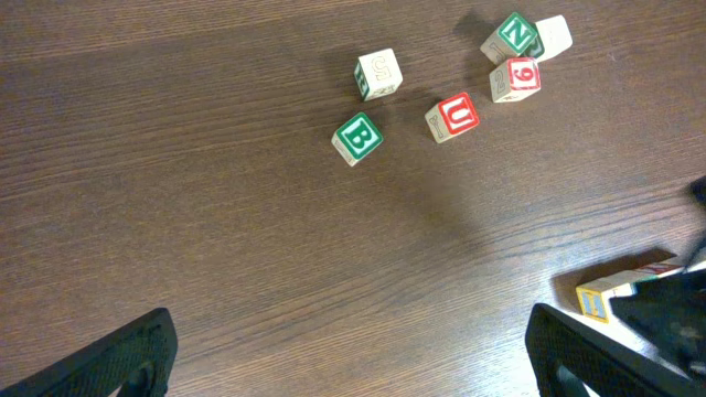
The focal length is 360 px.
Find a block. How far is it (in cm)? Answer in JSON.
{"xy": [378, 75], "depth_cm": 29.8}
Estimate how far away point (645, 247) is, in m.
0.358
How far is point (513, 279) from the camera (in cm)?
33.4
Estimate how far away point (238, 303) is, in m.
0.295
